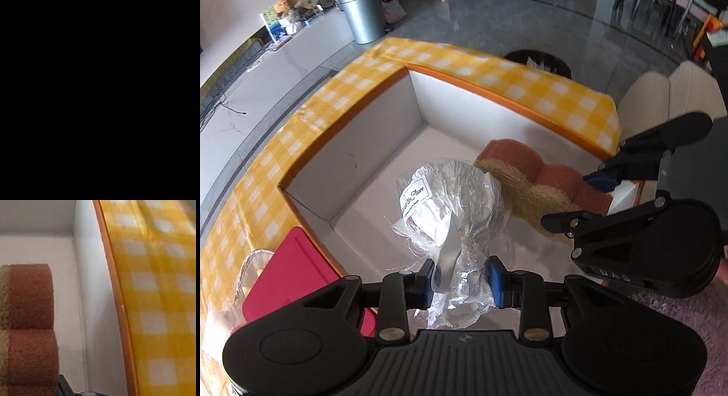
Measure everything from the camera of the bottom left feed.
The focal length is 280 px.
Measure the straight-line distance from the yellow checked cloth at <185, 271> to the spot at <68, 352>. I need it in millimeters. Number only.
197
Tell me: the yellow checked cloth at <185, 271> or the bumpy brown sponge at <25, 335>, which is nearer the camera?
bumpy brown sponge
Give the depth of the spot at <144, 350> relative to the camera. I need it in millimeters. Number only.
286
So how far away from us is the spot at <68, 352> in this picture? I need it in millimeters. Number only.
270
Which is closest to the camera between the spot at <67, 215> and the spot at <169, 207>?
spot at <67, 215>
